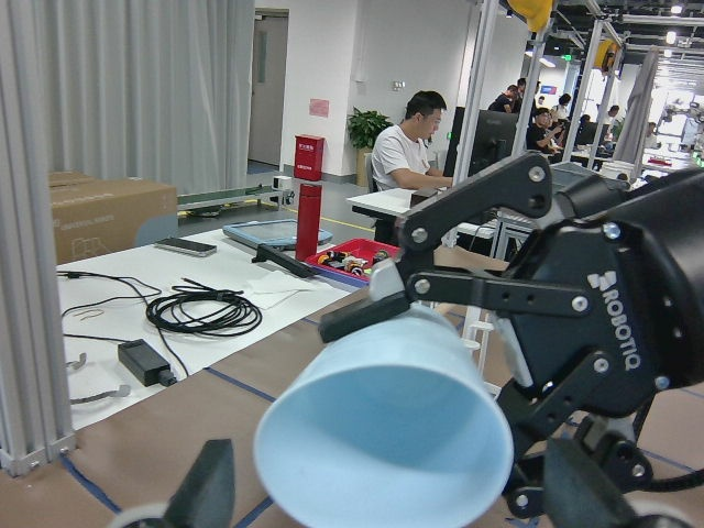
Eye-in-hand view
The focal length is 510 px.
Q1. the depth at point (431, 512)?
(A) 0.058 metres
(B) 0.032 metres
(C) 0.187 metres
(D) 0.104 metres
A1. C

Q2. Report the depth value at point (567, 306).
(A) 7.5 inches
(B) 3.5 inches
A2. A

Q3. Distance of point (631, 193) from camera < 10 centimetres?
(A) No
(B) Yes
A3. A

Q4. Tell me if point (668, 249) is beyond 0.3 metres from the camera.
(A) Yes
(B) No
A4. B

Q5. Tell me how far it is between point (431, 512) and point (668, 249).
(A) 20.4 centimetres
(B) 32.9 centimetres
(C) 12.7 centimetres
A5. C

